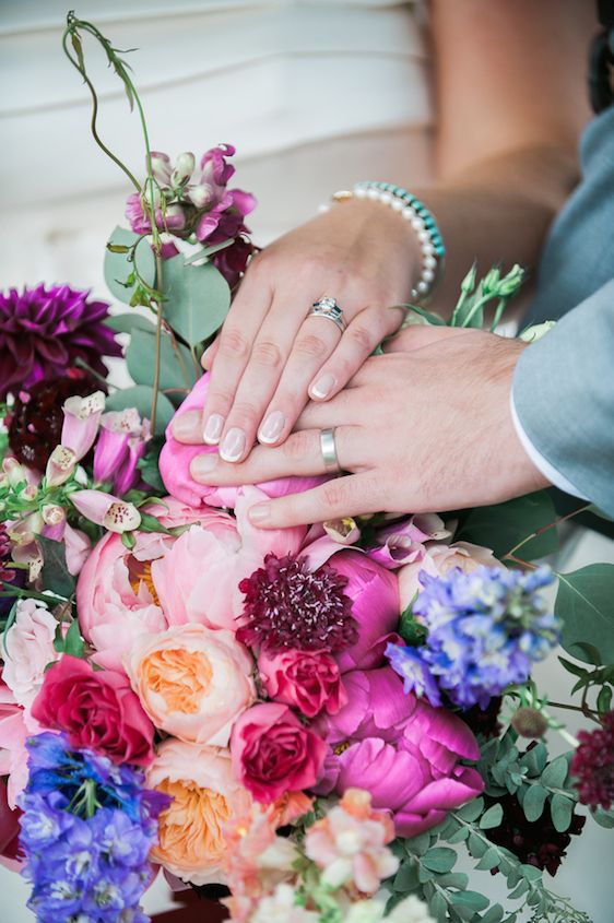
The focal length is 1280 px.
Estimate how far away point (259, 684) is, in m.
0.430
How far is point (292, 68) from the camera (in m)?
0.798
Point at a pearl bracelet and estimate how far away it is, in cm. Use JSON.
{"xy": [415, 222], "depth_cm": 63.9}
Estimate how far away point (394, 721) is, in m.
0.420
